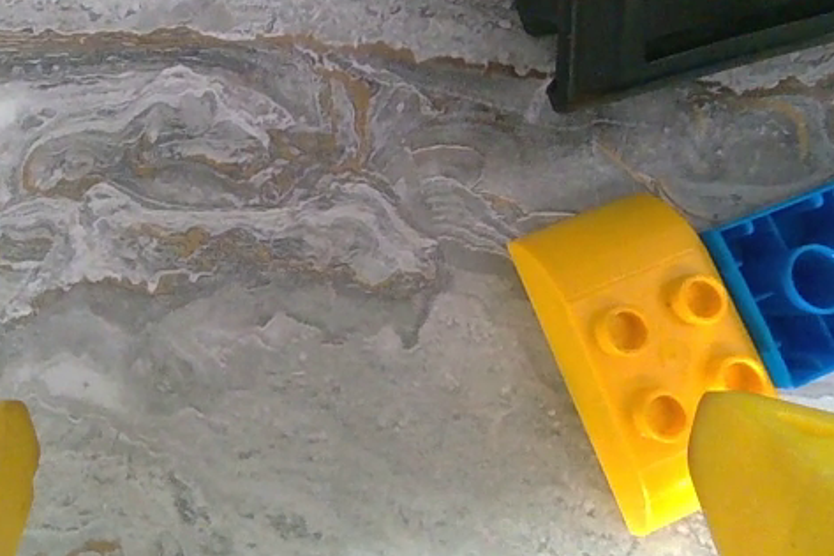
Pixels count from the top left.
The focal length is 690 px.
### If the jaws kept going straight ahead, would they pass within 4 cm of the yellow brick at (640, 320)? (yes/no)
no

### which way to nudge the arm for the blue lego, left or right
right

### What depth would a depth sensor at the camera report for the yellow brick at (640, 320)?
roughly 12.8 cm

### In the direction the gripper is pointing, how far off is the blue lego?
roughly 4.6 cm

